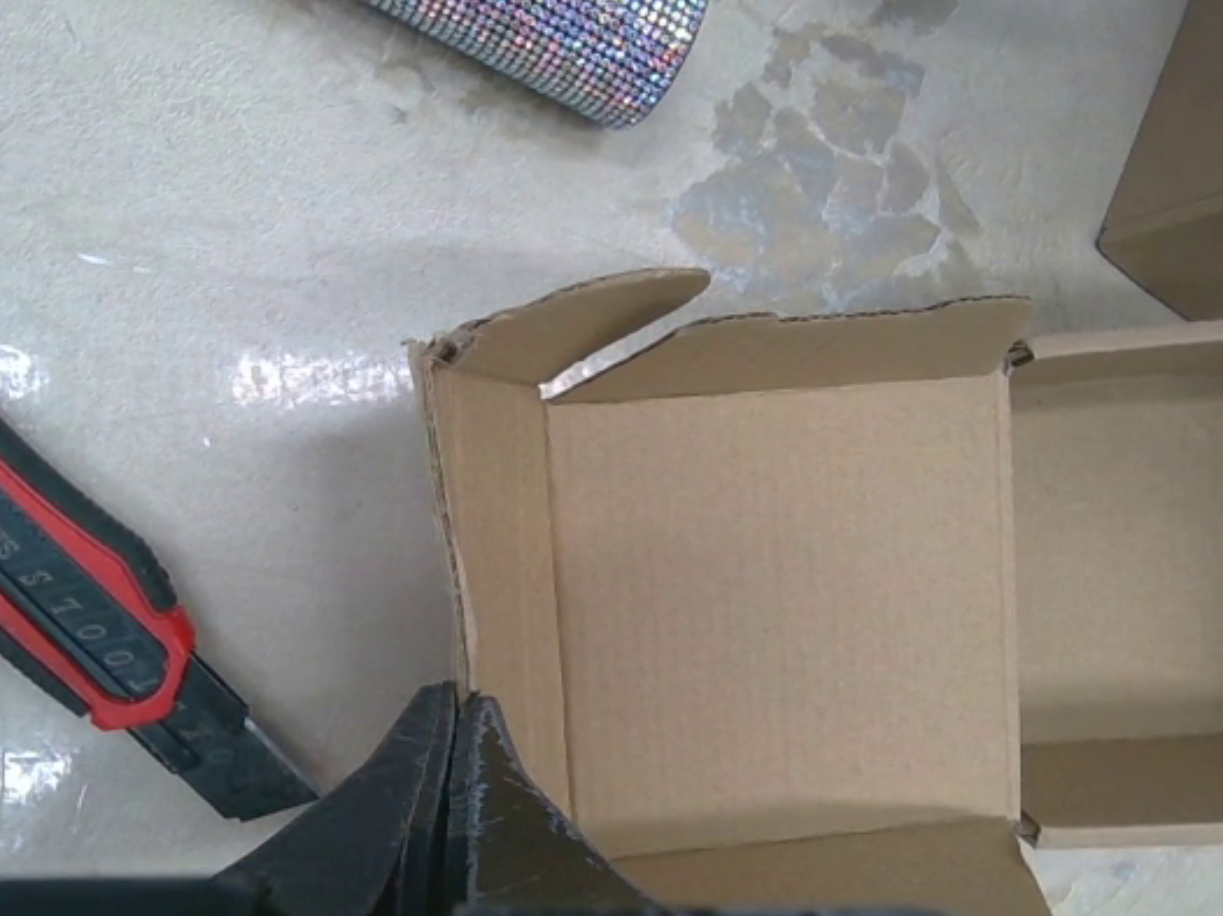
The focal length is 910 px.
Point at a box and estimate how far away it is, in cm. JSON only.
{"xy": [1170, 231], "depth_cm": 24.9}
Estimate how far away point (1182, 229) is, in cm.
24.6
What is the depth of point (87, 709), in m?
0.173
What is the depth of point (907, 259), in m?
0.248
